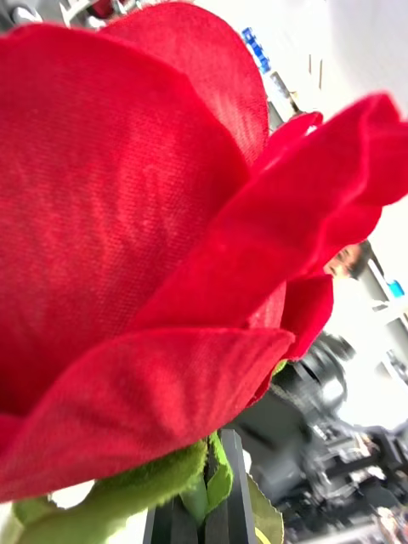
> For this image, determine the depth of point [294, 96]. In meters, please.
5.295 meters
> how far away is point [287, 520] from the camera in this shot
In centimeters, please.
86.7 centimeters
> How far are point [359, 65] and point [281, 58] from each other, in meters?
1.830 meters
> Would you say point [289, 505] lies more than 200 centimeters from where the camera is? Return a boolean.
false
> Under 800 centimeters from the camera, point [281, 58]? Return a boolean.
true
